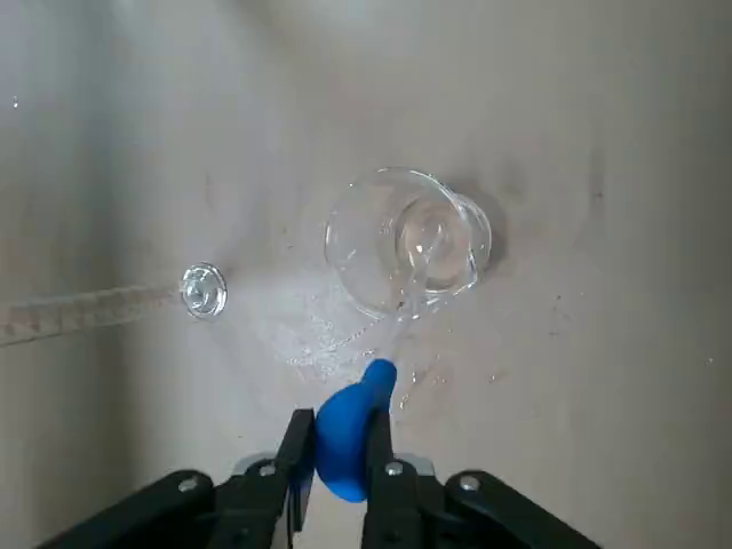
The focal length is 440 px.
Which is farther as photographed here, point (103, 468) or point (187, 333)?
point (103, 468)

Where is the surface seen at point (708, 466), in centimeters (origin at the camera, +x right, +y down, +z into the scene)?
(24.4, 13.6, 31.5)

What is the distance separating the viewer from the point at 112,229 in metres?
0.514

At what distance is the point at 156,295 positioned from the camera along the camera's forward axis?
439mm

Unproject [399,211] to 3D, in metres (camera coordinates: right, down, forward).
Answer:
(0.028, -0.056, 0.380)

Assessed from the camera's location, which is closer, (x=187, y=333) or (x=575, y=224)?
(x=575, y=224)

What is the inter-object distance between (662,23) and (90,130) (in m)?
0.568

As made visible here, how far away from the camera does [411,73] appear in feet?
1.209

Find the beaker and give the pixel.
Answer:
[406,240]

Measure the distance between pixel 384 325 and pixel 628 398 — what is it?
0.650 ft

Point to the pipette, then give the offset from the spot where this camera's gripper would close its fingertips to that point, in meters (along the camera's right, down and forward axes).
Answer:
(345, 439), offset (0.002, -0.003, -0.017)

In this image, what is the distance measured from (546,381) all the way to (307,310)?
0.219 m

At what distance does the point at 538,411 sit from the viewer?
354 mm

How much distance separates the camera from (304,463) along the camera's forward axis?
0.410ft

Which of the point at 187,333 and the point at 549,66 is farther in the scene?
the point at 187,333

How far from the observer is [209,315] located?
47.1cm

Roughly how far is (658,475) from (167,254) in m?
0.495

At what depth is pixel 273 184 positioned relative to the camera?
42.7 cm

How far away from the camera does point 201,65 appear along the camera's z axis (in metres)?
0.448
